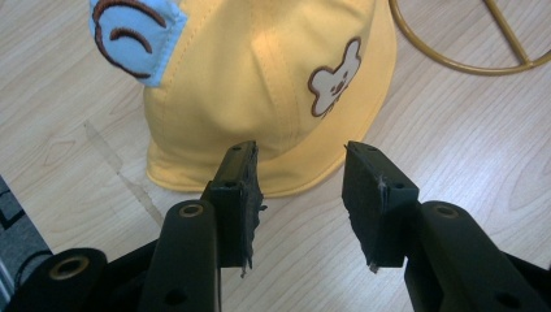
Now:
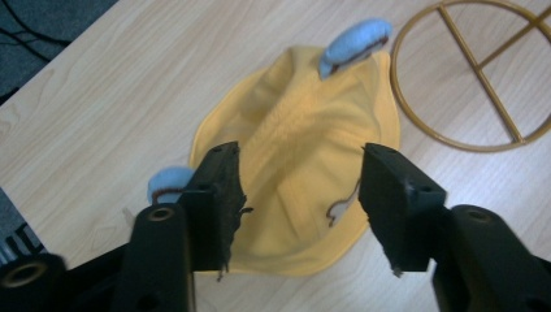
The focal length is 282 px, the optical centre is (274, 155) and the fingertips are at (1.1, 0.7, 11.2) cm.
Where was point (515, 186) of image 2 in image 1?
[521, 111]
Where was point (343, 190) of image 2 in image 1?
[329, 55]
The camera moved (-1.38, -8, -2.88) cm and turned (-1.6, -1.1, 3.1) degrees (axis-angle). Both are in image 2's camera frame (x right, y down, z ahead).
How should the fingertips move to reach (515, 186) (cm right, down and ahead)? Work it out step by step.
In image 1: (521, 111)
Lens distortion: small
With the camera's turn undone = (521, 111) rotated by (1.6, 1.1, -3.1) degrees = (529, 88)
Disparity in y = 88 - 186 = -98 px
Pixels from centre = 88 - 155 = -67 px
Depth = (focal length * move down - pixels from centre * move ahead) / disparity = (282 * (-8) - (-67) * (-2.88)) / (-98) = (-2256 - 192.96) / (-98) = -2448.96 / (-98) = 25.0 cm
Right of the camera: about 21.6 cm
Down from the camera: about 2.8 cm
Offset = (right, down, depth) - fingertips = (21.6, 2.8, 25.0) - (1.1, 0.7, 11.2) = (20.5, 2.1, 13.8) cm
Between the fingers? no
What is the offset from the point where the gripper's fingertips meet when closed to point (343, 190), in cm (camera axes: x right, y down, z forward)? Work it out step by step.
In image 1: (329, 55)
Lens distortion: small
With the camera's turn undone = (329, 55) rotated by (1.6, 1.1, -3.1) degrees = (329, 43)
Disparity in y = 43 - 190 = -147 px
Pixels from centre = 43 - 155 = -112 px
Depth = (focal length * move down - pixels from centre * move ahead) / disparity = (282 * (-8) - (-112) * (-2.88)) / (-147) = (-2256 - 322.56) / (-147) = -2578.56 / (-147) = 17.5 cm
Right of the camera = (x - centre x) * depth / focal length = (343 - 274) * 17.5 / 282 = 4.3 cm
Down from the camera = (y - centre y) * depth / focal length = (190 - 155) * 17.5 / 282 = 2.2 cm
Offset = (right, down, depth) - fingertips = (4.3, 2.2, 17.5) - (1.1, 0.7, 11.2) = (3.2, 1.5, 6.3) cm
Between the fingers? no
